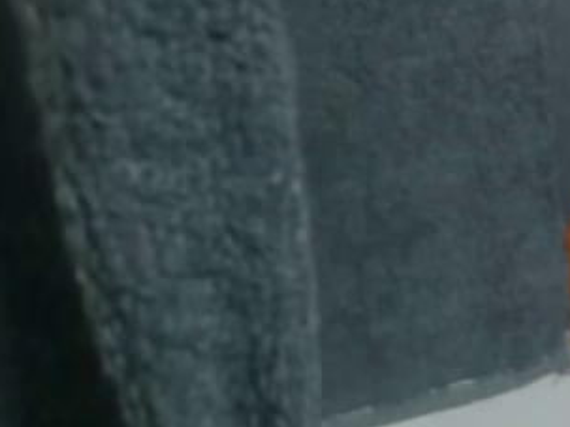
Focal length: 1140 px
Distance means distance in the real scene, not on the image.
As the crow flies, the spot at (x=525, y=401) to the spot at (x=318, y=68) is 9.3 cm.
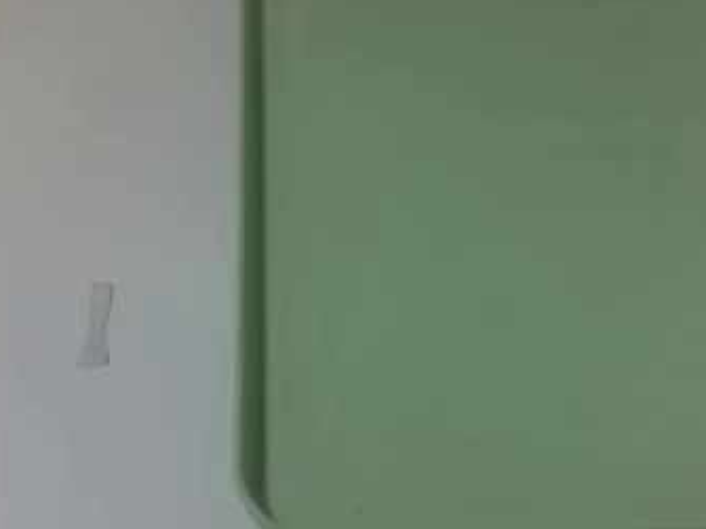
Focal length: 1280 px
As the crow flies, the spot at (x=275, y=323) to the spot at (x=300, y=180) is 7.6 cm.
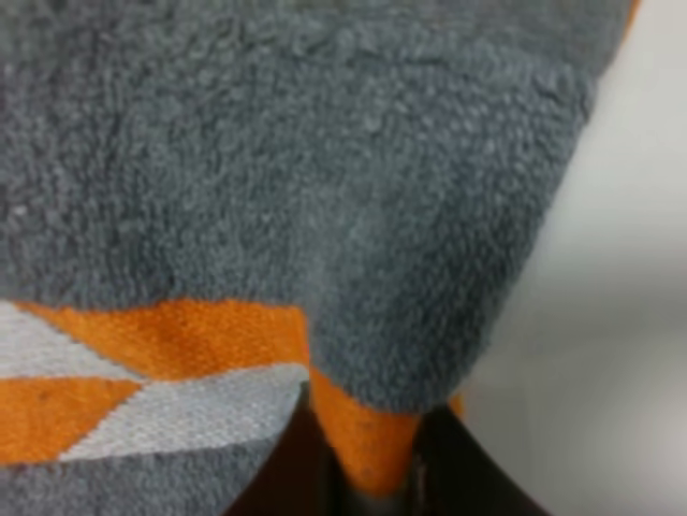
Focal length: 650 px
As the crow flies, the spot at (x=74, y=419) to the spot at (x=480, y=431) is 7.8 cm.
